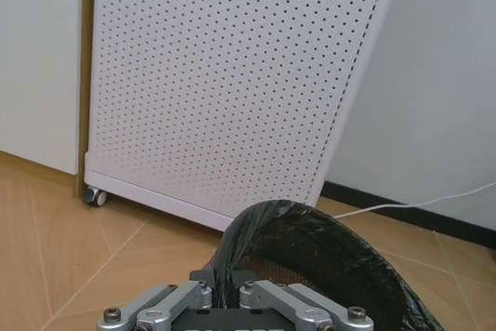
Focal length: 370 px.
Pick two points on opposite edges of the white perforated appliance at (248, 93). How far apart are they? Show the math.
Actual size ≈ 54.2 cm
Opposite edges: (92, 84), (352, 99)
Size in pixels = sqrt((352 - 92)^2 + (99 - 84)^2) = 260 px
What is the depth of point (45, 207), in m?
0.90
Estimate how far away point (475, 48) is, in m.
0.95
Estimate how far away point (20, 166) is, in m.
1.02
